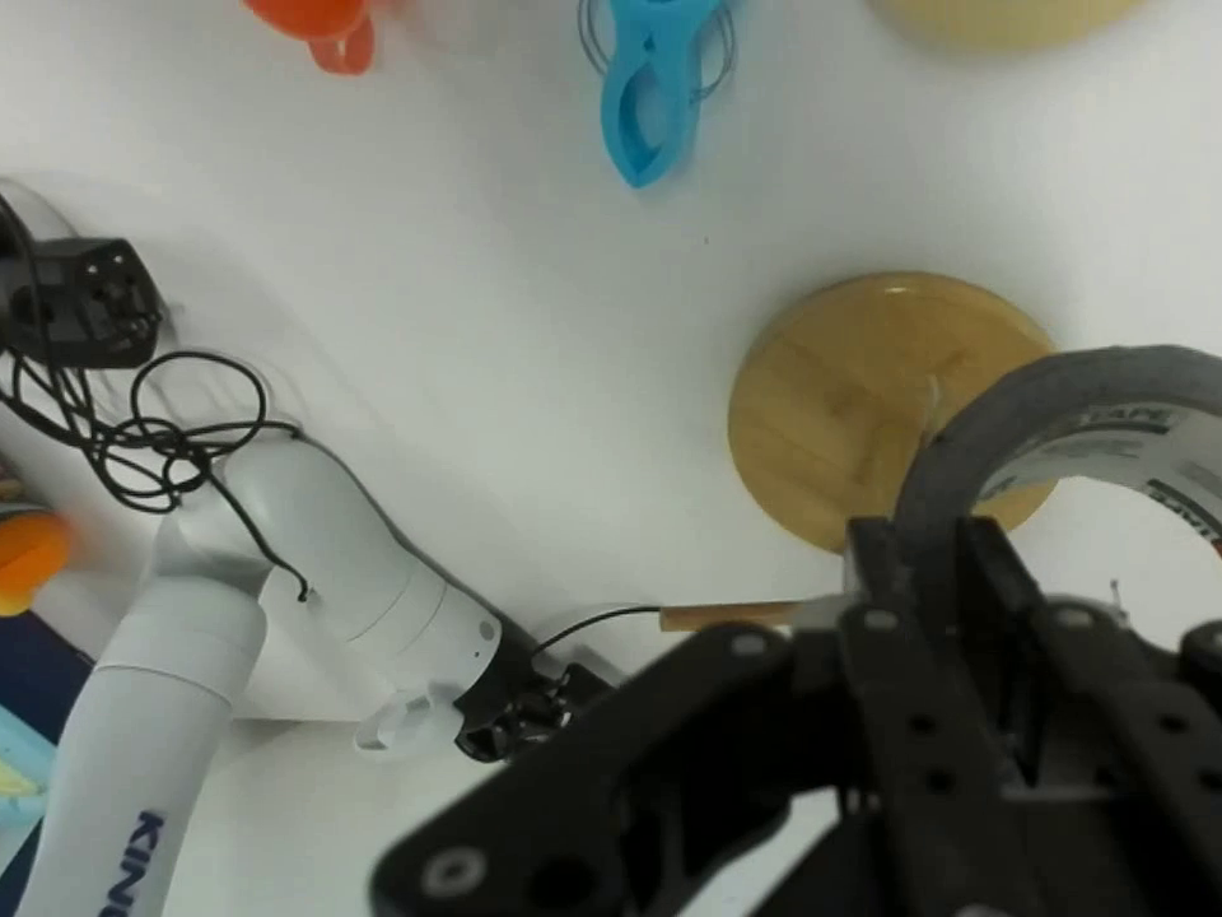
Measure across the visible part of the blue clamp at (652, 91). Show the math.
Physical size ≈ 3.6 cm
Opposite edges: (604, 87), (700, 96)
Size in pixels = √((700 - 604)² + (96 - 87)²) = 96 px
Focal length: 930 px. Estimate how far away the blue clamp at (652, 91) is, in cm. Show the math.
Depth = focal length · physical size / size in pixels = 930 · 3.6 / 96 = 34.9 cm
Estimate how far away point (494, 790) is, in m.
0.10
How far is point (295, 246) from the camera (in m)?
0.47
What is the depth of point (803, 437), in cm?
45.7
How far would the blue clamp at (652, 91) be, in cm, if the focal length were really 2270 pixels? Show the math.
Depth = focal length · physical size / size in pixels = 2270 · 3.6 / 96 = 85.1 cm
